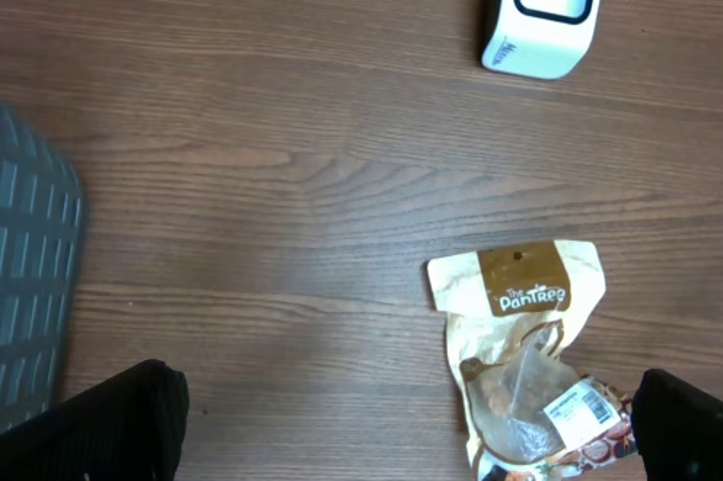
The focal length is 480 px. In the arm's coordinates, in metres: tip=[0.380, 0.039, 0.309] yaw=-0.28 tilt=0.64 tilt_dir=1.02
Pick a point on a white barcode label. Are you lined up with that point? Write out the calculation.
White barcode label: at (582, 413)
Where the gripper would land if lowered straight down: (329, 321)
Error right in the image ≈ 0.195 m
Error up in the image ≈ -0.069 m
Image right, in the arm's axes = (cos(yaw), sin(yaw)) = (cos(-0.28), sin(-0.28)) = (0.961, -0.276)
Image up, in the arm's axes = (-sin(yaw), cos(yaw)) = (0.276, 0.961)
Move = error right × image right + error up × image up = 0.195 × (0.961, -0.276) + (-0.069) × (0.276, 0.961) = (0.168, -0.120) m
Target = tip + move = (0.380, 0.039) + (0.168, -0.120) = (0.548, -0.081) m
Distance to move = √(0.168² + (-0.120)²) = 0.206 m
Lined up (within 0.02 m)? 0.206 ≥ 0.02, so no
